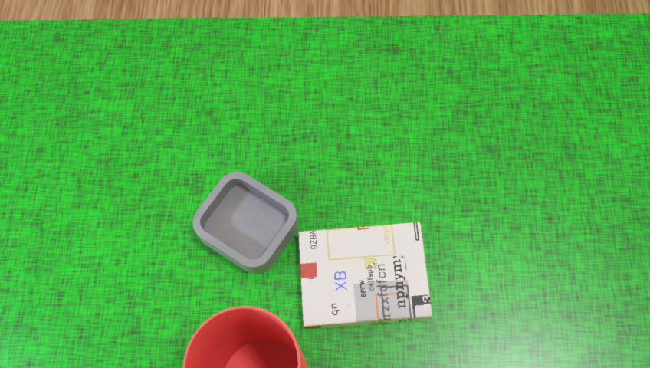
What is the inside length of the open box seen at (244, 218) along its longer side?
7 cm.
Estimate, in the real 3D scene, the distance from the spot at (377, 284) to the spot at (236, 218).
15 cm.
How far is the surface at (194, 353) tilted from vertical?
0 degrees.
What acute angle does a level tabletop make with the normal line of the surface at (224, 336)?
1 degree.
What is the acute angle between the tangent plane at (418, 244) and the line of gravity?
89 degrees.
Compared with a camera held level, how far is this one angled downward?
68 degrees.
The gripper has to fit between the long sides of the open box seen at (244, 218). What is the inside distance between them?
6 cm.
